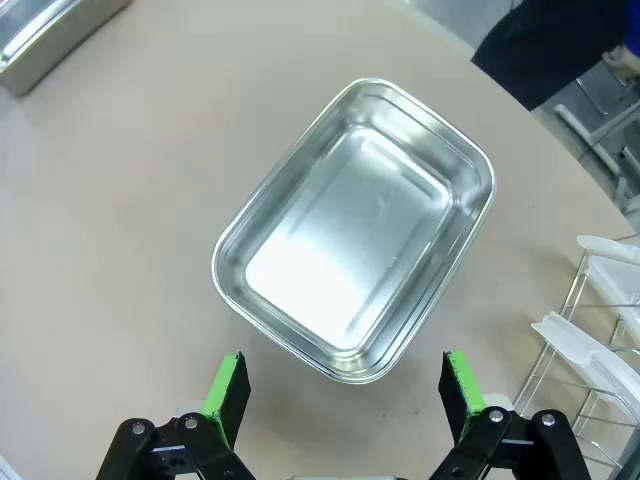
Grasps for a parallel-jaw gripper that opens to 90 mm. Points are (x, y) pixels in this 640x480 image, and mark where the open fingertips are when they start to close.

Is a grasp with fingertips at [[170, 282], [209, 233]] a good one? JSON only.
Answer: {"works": false, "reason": "slips"}

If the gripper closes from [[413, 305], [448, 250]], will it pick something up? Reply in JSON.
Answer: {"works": false, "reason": "too_narrow"}

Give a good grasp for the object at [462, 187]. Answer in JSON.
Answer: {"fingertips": [[271, 162], [304, 186]]}

